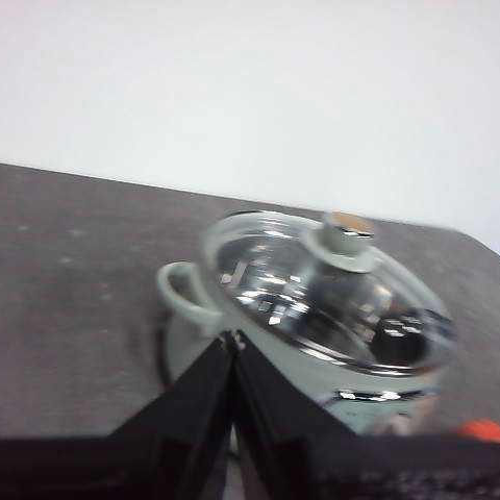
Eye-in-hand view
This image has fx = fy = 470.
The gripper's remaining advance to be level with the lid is 29.2 cm.
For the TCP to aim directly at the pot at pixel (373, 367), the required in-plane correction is 9.9 cm to the right and 12.0 cm down.
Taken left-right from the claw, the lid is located 7.3 cm to the right.
